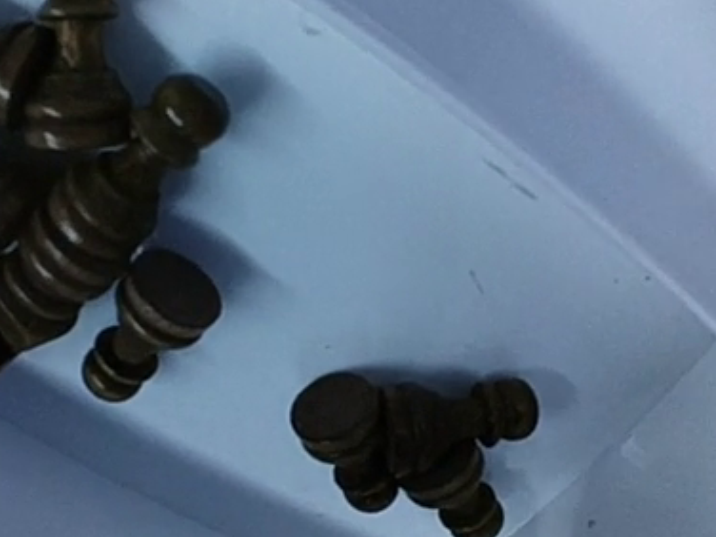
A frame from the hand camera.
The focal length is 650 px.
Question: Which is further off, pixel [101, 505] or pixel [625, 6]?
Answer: pixel [101, 505]

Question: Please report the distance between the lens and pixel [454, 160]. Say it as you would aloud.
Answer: four inches

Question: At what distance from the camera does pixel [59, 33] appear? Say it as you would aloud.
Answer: three inches

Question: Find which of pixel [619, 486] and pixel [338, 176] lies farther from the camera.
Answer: pixel [619, 486]

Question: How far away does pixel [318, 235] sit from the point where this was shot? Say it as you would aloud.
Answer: four inches

